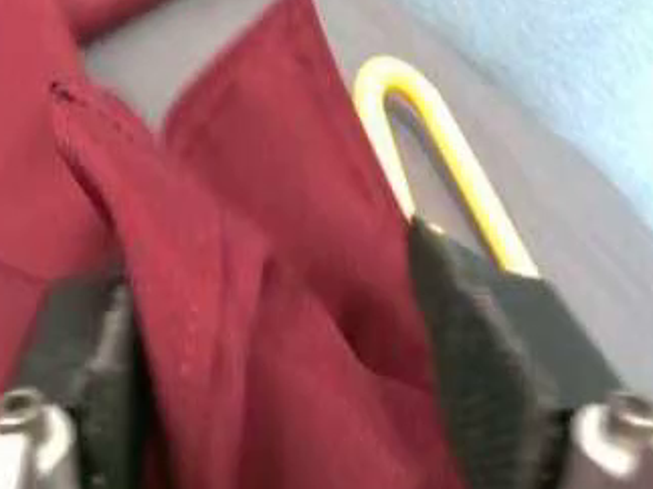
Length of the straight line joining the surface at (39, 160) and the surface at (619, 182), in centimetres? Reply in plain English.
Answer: The actual distance between the surface at (39, 160) and the surface at (619, 182) is close to 37.7 cm.
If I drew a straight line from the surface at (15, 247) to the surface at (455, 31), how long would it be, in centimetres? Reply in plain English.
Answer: The vector from the surface at (15, 247) to the surface at (455, 31) has a length of 31.4 cm.
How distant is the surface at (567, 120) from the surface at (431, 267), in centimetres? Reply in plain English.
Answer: Measured point to point, the surface at (431, 267) and the surface at (567, 120) are 32.2 cm apart.
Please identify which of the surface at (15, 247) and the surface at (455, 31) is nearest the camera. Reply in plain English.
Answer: Between the surface at (15, 247) and the surface at (455, 31), the one that comes first in depth is the surface at (15, 247).
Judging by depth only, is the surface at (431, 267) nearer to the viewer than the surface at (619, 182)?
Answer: Yes
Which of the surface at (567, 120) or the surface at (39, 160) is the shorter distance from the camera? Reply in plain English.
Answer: The nearer to the camera, of the surface at (567, 120) and the surface at (39, 160), is the surface at (39, 160).
